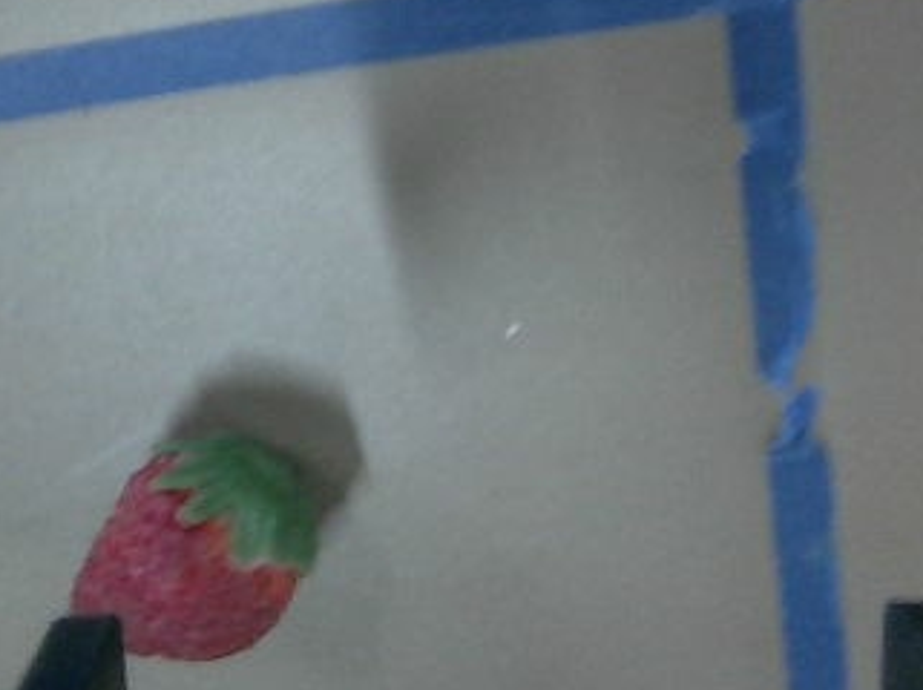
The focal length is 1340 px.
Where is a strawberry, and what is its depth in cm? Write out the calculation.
Location: (202, 553)
Edge pixels: (141, 654), (265, 447)
Size in pixels = sqrt((265 - 141)^2 + (654 - 447)^2) = 241 px
Real size ≈ 3.6 cm
Depth = focal length * real size / size in pixels = 1340 * 3.6 / 241 = 20.0 cm
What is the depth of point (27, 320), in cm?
21.3
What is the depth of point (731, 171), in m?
0.192
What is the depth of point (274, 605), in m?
0.208
